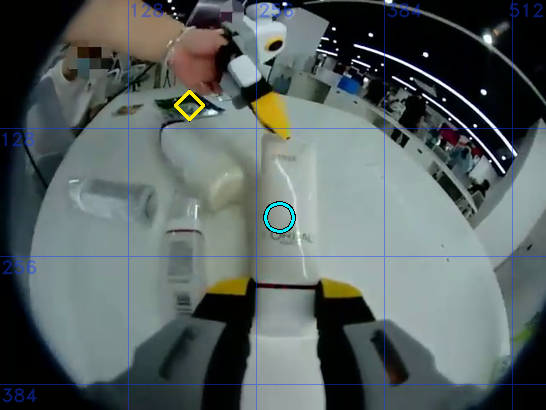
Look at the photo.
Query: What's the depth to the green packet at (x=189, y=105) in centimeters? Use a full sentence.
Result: Along the camera's viewing axis, the green packet at (x=189, y=105) is 30.3cm out.
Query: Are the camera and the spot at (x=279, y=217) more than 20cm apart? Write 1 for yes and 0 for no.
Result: 0
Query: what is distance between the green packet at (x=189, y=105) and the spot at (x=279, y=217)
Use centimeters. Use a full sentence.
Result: The vector from the green packet at (x=189, y=105) to the spot at (x=279, y=217) has a length of 34.1cm.
